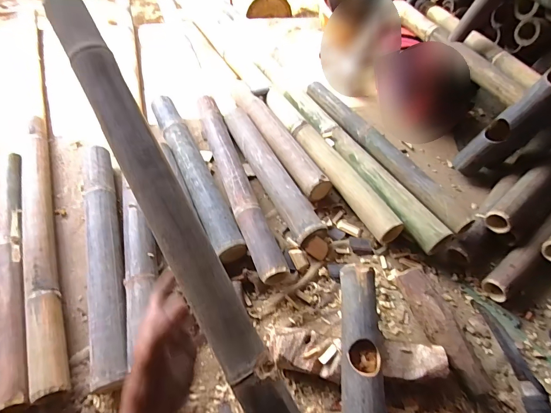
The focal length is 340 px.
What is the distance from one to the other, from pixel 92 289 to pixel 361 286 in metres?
0.54

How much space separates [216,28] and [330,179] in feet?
3.01

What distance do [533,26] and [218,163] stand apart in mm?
971

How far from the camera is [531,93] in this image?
0.86 metres

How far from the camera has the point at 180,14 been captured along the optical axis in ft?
5.02

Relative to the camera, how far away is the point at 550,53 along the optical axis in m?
0.98

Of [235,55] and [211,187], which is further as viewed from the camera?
[235,55]

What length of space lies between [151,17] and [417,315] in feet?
6.82

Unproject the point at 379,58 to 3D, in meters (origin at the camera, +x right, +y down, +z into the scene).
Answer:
(0.352, -0.499, 1.163)

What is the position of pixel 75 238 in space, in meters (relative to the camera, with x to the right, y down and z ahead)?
(-0.484, 0.077, 0.834)

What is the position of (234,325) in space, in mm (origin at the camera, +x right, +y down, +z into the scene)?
(-48, 138, 400)

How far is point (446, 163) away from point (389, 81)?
0.35 m

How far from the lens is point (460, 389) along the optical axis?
660 millimetres

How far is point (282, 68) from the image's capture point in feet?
3.99

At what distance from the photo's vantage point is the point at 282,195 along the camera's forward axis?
858 millimetres

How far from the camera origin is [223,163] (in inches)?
35.84

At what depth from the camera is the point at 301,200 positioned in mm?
838

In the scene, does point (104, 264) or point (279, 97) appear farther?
point (279, 97)

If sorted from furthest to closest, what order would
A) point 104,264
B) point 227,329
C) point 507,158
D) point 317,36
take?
point 317,36, point 507,158, point 104,264, point 227,329

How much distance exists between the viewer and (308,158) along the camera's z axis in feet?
3.03

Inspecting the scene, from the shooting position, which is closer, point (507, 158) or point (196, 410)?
point (196, 410)

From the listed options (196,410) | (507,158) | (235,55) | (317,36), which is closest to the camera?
(196,410)

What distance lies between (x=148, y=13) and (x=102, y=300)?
1.89 meters
